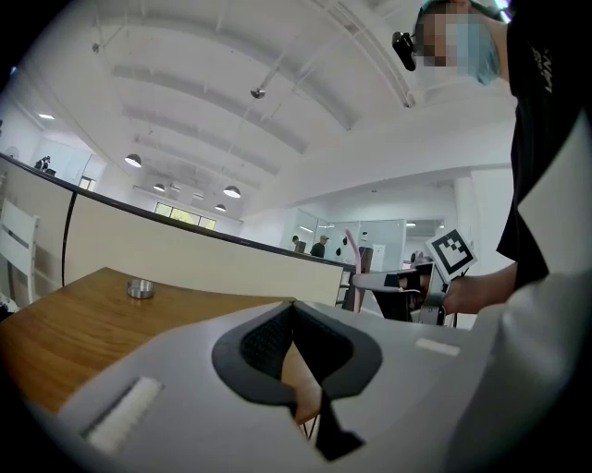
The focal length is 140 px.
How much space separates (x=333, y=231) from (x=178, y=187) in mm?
6194

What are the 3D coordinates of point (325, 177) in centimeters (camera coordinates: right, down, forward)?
(61.1, -112.7, 263.6)

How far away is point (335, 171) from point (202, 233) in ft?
8.231

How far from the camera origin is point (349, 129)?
7.538 ft

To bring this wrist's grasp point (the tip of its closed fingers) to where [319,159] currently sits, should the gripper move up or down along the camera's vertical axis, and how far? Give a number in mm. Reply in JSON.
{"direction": "up", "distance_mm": 1764}

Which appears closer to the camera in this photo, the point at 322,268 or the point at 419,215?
the point at 322,268

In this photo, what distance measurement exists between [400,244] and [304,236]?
9.072 feet

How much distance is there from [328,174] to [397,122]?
4.888 ft

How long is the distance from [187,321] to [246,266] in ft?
1.305

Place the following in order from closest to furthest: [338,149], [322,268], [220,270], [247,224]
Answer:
1. [220,270]
2. [322,268]
3. [338,149]
4. [247,224]

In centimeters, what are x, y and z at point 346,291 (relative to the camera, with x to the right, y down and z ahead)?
(59.5, 65.9, 147.9)

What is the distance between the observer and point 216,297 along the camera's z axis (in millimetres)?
540

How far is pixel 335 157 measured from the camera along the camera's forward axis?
2.512 m

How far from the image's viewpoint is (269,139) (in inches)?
125.66

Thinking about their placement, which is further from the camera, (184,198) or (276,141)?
(184,198)

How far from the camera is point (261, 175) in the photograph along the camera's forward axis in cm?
469.7

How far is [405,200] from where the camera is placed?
2945 millimetres

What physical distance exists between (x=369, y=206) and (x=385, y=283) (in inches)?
163.99

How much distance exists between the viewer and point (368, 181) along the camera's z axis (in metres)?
1.788

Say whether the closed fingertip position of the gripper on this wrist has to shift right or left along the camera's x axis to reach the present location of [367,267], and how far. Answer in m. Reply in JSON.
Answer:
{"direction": "right", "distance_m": 0.933}

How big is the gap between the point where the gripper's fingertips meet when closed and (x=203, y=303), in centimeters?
54.2

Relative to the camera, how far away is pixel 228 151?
3547mm

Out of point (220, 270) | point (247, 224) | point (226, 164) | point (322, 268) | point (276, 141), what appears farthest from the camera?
point (247, 224)

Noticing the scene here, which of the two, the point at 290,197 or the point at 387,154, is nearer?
the point at 387,154

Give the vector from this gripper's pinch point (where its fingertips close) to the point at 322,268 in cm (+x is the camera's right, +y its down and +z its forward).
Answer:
(20.5, 20.8, 92.5)

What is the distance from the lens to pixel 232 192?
3.734 metres

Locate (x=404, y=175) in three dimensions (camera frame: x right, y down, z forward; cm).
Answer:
(131.2, -70.6, 133.6)
